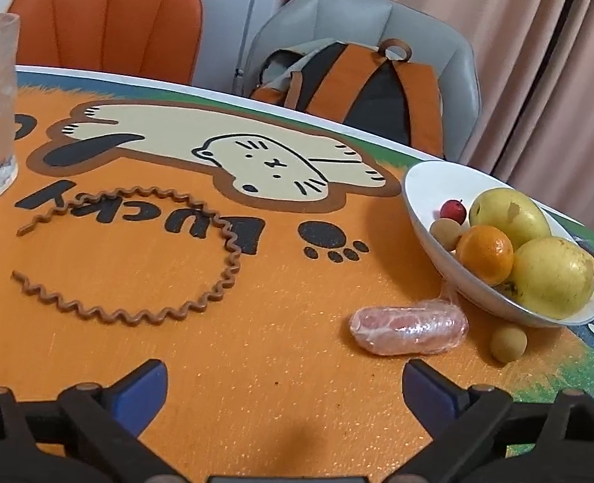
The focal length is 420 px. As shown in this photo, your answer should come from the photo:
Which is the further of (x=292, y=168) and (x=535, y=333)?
(x=292, y=168)

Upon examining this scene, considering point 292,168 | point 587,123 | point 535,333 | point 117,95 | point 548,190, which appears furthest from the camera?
point 548,190

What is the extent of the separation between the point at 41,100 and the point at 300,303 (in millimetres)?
368

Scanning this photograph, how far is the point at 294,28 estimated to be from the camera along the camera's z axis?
757 mm

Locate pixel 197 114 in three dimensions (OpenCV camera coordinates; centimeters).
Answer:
(-10.5, -13.5, 41.7)

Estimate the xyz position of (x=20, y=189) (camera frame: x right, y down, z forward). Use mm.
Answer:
(-206, -42, 257)

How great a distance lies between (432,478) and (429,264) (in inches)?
10.50

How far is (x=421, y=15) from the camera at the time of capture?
0.778 metres

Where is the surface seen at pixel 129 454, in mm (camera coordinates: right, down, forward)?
(-31, 39, 64)

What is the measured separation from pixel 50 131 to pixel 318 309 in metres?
0.294

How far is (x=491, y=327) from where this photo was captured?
27.4 centimetres

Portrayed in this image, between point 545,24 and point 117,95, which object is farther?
point 545,24

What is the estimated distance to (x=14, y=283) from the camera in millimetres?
196

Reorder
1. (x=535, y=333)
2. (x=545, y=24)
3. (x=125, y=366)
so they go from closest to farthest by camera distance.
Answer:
(x=125, y=366)
(x=535, y=333)
(x=545, y=24)

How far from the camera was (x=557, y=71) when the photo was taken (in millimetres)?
1270

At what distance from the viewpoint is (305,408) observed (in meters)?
0.192

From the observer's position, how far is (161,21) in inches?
32.67

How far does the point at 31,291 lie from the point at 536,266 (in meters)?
0.313

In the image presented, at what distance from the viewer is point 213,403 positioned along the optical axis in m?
0.181

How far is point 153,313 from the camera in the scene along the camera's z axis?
21.2cm

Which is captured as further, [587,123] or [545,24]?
[587,123]

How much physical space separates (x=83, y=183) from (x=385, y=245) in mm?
236

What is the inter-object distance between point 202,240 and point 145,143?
13.9 cm
